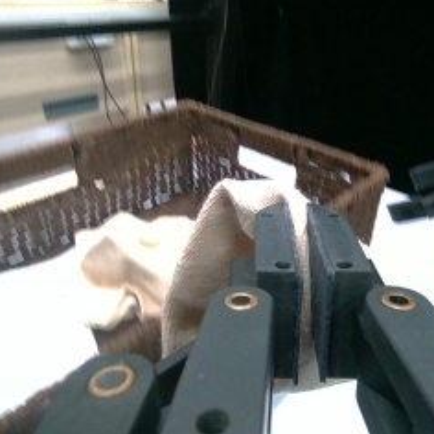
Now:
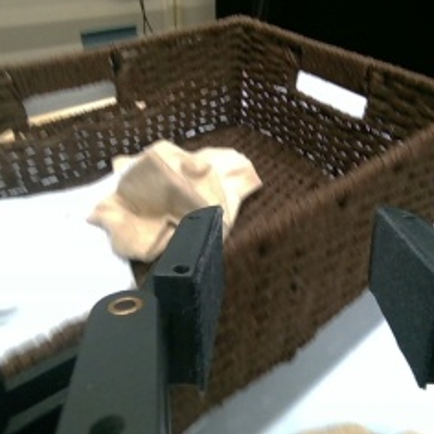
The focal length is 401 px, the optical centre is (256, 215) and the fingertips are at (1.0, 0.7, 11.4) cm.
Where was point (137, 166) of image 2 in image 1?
[97, 245]
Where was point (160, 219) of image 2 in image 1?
[119, 289]
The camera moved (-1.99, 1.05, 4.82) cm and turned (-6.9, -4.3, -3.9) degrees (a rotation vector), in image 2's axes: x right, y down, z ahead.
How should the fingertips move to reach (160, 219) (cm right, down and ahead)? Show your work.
Match in image 1: (119, 289)
Lens distortion: small
Without the rotation = (119, 289) rotated by (6.9, 4.3, 3.9) degrees = (151, 231)
Parallax in y = 231 - 219 = 12 px
Pixels from centre = 231 - 215 = 16 px
Depth = (focal length * move down - pixels from centre * move ahead) / parallax = (401 * 1.05 - 16 * 4.82) / 12 = (421.05 - 77.12) / 12 = 343.93 / 12 = 28.7 cm
Right of the camera = (x - centre x) * depth / focal length = (160 - 256) * 28.7 / 401 = -6.9 cm
Down from the camera = (y - centre y) * depth / focal length = (219 - 215) * 28.7 / 401 = 0.3 cm
From the fingertips = (right, down, depth) - fingertips = (-6.9, 0.3, 28.7) - (1.0, 0.7, 11.4) = (-7.9, -0.4, 17.3) cm
Would closing now pinch that exact spot? no
